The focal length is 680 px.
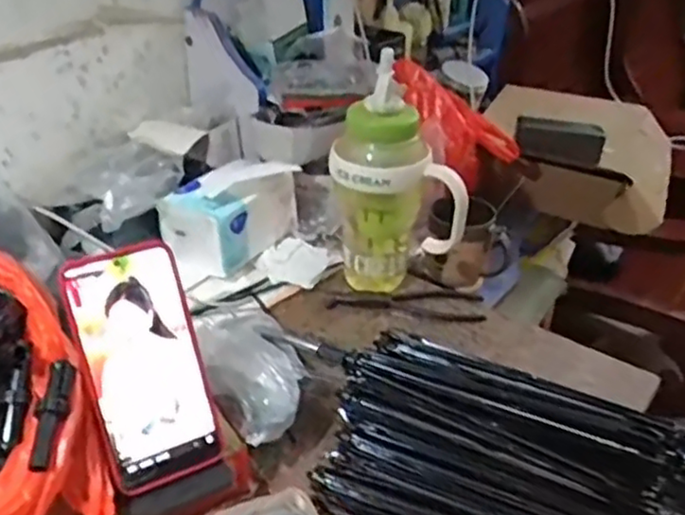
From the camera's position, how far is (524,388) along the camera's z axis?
1.968ft

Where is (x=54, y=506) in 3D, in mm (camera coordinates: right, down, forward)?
(-182, 157, 433)

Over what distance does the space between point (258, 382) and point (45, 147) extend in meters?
0.444

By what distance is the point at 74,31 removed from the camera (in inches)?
30.86

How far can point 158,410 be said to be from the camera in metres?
0.482

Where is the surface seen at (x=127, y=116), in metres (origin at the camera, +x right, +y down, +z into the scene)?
(-0.279, -0.182, 0.889)

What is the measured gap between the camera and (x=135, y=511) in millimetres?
471

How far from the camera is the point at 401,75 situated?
1.007 meters

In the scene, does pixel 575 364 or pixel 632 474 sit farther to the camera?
pixel 575 364

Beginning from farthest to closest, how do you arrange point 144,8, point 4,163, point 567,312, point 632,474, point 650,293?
point 567,312 → point 650,293 → point 144,8 → point 4,163 → point 632,474

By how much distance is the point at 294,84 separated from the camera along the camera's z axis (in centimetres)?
87.0

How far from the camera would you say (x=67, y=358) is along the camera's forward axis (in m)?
0.466

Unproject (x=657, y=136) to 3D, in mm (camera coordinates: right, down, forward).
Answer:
(557, -214, 1212)

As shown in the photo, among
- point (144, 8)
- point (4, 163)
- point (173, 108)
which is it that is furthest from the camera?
point (173, 108)

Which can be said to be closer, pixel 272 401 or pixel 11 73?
pixel 272 401

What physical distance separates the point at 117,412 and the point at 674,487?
0.432 metres

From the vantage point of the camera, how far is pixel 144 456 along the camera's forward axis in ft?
1.560

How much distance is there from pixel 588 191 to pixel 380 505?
0.697 metres

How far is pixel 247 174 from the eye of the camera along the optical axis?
2.537ft

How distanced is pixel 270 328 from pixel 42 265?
237mm

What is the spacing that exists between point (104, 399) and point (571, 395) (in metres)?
0.382

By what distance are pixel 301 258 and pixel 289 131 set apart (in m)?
0.161

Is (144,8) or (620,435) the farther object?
(144,8)
